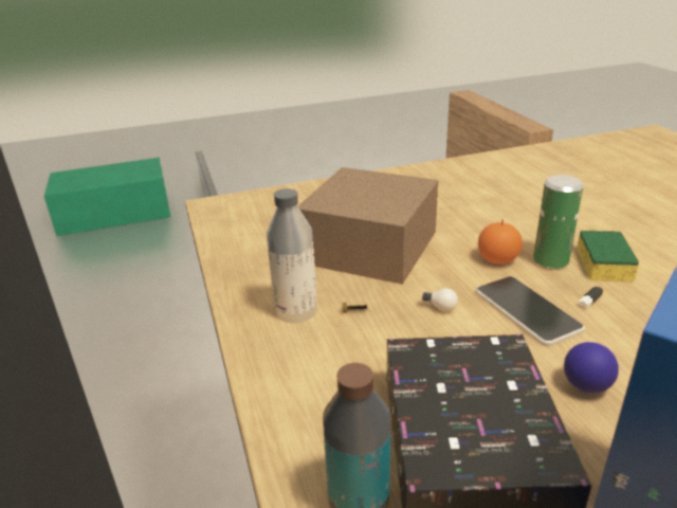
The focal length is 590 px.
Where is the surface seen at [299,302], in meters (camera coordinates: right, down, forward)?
(-0.051, 0.063, 0.771)

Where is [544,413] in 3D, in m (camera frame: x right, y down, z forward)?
(0.193, 0.150, 0.550)

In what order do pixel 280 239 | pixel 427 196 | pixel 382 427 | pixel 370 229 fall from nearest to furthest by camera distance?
1. pixel 382 427
2. pixel 280 239
3. pixel 370 229
4. pixel 427 196

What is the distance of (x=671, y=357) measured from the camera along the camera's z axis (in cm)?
30.1

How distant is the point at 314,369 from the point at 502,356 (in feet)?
0.73

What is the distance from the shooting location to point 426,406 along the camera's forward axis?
56.2 cm

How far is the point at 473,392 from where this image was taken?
57.7cm

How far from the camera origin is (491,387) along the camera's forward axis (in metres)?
0.58

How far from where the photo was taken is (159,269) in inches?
107.75

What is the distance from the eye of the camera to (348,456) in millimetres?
481

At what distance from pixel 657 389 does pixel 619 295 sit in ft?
1.79

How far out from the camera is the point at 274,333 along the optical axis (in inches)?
30.24

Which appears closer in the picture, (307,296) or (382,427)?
(382,427)

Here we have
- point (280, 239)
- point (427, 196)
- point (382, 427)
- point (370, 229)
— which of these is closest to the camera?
point (382, 427)

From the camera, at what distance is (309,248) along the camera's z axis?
0.75 metres

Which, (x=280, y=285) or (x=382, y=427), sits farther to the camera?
(x=280, y=285)

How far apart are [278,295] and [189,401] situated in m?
1.35

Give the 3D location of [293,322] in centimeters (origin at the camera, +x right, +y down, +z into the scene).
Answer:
(-6.0, 9.2, 78.6)

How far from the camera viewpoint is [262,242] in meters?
0.98

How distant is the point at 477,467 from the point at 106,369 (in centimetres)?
191.3

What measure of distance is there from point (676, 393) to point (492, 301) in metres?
0.49

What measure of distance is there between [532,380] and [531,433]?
0.07 m

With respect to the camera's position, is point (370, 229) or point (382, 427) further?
point (370, 229)
